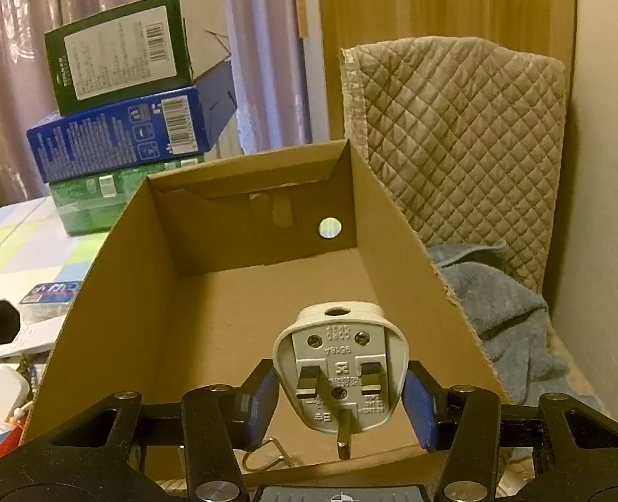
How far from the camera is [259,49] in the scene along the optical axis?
1422 mm

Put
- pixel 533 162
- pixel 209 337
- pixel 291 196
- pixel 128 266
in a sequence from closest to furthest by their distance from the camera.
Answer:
pixel 128 266, pixel 209 337, pixel 291 196, pixel 533 162

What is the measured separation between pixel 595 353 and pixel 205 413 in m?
0.91

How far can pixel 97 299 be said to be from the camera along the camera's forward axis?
26.3cm

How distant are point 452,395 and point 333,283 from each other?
13.21 inches

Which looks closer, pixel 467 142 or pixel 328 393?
pixel 328 393

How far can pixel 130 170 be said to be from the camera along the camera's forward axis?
1.770 feet

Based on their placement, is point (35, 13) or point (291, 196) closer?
point (291, 196)

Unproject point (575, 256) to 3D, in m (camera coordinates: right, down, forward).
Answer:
(0.570, 0.008, 0.777)

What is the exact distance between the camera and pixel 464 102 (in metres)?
0.65

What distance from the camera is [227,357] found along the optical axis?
35.9 centimetres

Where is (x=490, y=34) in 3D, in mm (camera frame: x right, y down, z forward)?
(318, -396, 639)

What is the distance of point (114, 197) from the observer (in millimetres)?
559

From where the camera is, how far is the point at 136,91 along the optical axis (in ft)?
1.58

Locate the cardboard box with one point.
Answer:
[388, 218]

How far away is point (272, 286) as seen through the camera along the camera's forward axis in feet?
1.43

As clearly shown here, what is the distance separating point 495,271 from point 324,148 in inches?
16.76

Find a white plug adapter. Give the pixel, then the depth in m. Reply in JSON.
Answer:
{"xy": [340, 370], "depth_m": 0.131}

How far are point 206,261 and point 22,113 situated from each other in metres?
1.55
